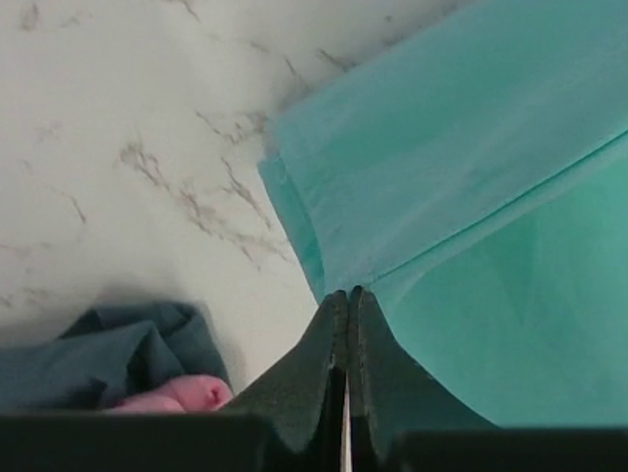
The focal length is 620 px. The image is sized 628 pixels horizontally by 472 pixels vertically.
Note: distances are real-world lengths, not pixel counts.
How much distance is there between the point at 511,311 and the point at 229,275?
0.127m

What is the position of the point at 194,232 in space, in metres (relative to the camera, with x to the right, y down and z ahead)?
(-0.054, -0.002, 0.284)

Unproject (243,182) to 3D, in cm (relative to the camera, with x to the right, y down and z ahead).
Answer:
(-3.1, -2.4, 27.6)

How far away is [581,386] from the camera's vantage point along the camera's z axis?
0.858 ft

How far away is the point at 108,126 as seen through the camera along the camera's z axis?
27.9 cm

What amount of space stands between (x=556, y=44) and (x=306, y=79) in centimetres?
10.2

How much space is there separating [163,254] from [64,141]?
67mm

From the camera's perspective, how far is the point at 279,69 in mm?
263

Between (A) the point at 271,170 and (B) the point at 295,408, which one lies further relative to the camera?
(A) the point at 271,170

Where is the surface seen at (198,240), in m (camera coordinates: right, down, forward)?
(-0.052, 0.002, 0.284)

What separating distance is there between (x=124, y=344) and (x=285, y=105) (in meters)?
0.120

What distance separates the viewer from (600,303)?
0.256m

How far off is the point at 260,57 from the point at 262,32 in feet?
0.034

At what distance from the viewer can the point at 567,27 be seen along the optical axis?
0.723 ft

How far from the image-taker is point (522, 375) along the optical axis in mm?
265

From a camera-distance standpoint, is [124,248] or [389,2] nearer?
[389,2]

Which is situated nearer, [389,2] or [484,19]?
[484,19]

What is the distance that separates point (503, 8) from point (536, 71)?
29 mm

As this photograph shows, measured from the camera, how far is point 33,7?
0.272 metres

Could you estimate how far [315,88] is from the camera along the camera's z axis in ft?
0.860

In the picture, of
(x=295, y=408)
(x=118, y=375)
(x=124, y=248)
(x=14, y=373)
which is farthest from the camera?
(x=124, y=248)

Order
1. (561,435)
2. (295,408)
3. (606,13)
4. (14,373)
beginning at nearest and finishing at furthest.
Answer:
1. (561,435)
2. (295,408)
3. (606,13)
4. (14,373)

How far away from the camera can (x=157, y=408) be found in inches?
9.64
